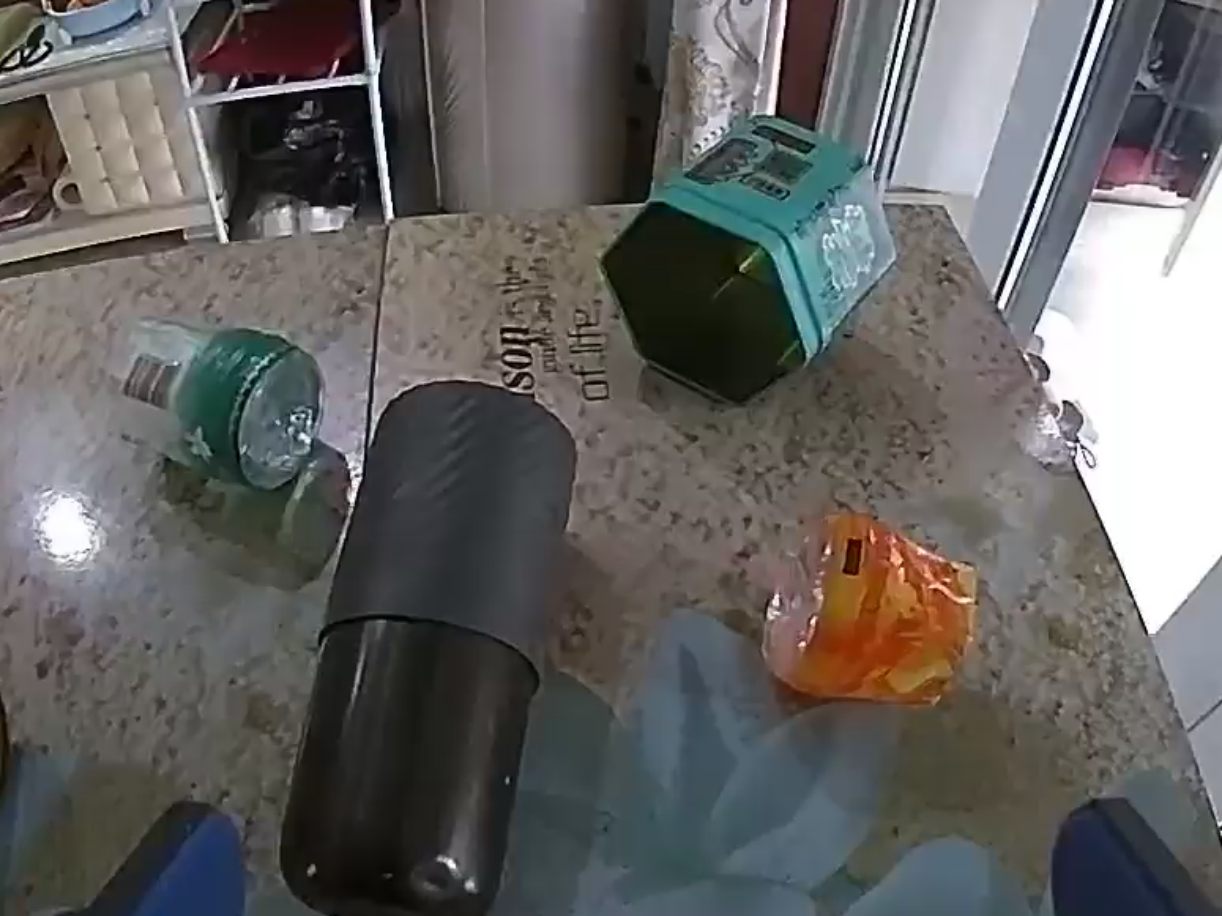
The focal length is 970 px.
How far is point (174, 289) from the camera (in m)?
0.473
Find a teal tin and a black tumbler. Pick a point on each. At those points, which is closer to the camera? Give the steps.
Teal tin: at (745, 265), depth ≈ 37.1 cm
Black tumbler: at (456, 535), depth ≈ 30.1 cm
Depths: 30.1 < 37.1
Closer: black tumbler
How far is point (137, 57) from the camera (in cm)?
130.0
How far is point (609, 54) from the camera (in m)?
1.414
